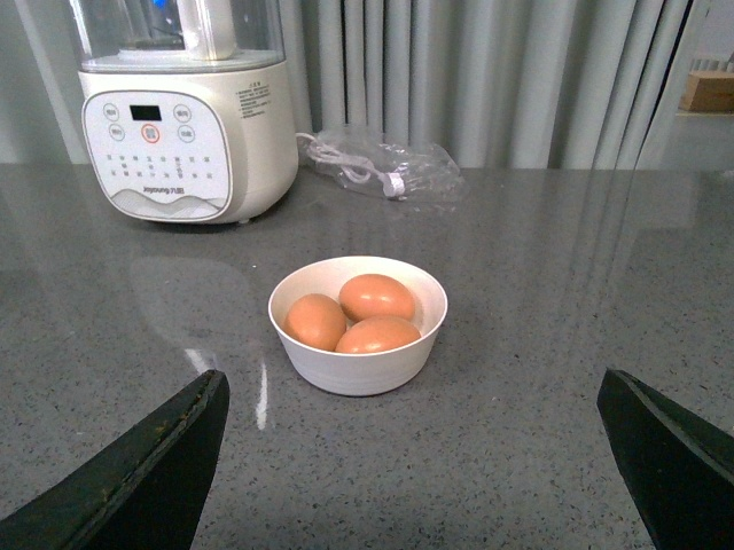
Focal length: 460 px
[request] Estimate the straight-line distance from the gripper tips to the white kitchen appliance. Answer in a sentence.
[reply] Measured from the fingertips, the white kitchen appliance is 41.6 cm away.
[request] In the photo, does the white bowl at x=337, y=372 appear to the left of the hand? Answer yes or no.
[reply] yes
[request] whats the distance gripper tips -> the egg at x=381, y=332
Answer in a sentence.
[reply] Measured at the fingertips, my distance to the egg at x=381, y=332 is 18.0 cm.
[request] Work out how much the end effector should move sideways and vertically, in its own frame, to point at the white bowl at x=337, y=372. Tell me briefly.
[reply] Go 2.7 cm left and 11.5 cm down.
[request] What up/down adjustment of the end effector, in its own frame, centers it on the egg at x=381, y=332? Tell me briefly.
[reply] Go 9.8 cm down.
